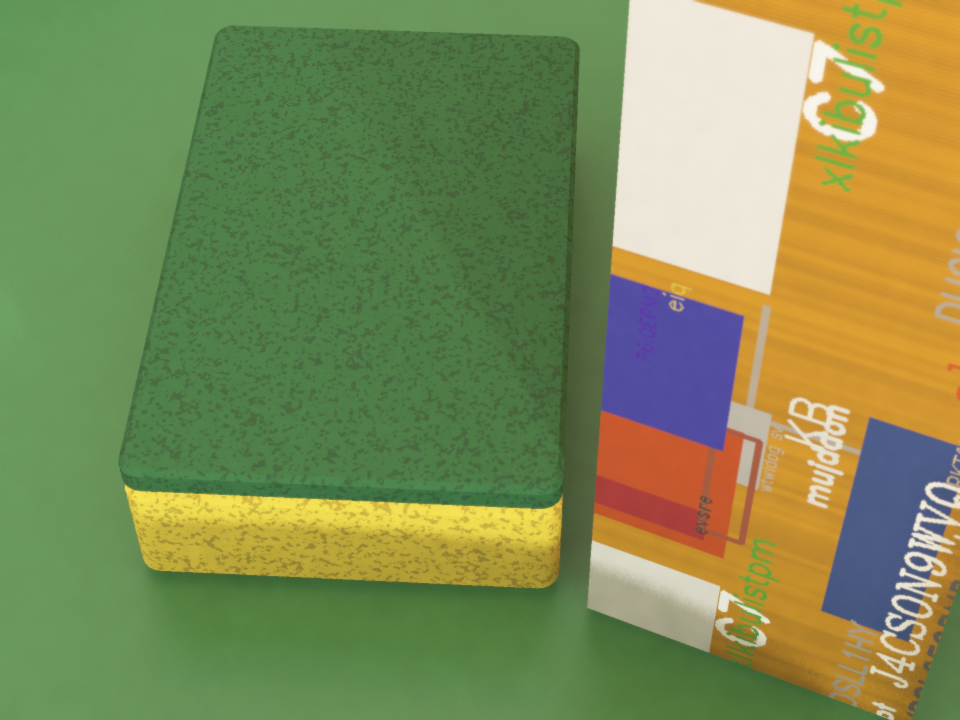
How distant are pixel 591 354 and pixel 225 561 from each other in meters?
0.084

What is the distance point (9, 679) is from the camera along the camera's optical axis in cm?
31.5

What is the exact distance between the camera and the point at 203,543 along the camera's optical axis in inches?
12.55

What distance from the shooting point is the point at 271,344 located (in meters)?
0.322

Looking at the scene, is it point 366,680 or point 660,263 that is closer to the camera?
point 660,263

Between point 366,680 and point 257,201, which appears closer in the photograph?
point 366,680

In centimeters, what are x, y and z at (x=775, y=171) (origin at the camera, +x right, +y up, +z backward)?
(3.6, 2.3, -23.0)

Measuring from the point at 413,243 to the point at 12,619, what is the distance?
0.097 meters

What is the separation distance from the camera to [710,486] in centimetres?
28.2

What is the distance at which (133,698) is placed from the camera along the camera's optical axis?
0.312 meters

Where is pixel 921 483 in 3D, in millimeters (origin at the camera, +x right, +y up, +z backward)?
(62, -17, -261)

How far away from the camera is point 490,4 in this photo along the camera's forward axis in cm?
42.7

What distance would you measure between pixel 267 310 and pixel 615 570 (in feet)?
0.249

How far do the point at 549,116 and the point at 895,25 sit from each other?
15.5 centimetres

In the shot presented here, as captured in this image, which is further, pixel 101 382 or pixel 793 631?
pixel 101 382

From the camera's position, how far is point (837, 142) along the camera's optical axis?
0.728 ft

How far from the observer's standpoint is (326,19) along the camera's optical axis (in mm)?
424
